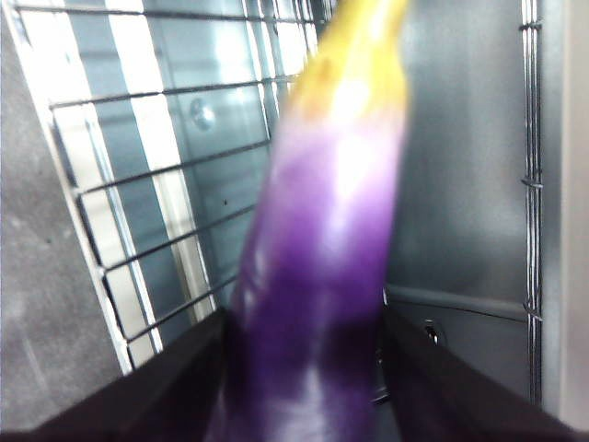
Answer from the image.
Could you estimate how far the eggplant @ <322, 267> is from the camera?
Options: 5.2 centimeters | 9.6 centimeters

9.6 centimeters

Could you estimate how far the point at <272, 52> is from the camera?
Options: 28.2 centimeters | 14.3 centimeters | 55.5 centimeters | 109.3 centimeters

28.2 centimeters

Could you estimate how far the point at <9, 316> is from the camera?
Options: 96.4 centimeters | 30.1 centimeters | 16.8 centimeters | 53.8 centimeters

16.8 centimeters

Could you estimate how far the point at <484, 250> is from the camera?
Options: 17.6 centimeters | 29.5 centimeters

29.5 centimeters

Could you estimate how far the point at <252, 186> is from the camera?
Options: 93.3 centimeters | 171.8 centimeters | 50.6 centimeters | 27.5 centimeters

27.5 centimeters

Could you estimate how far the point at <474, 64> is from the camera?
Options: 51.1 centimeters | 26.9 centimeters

26.9 centimeters

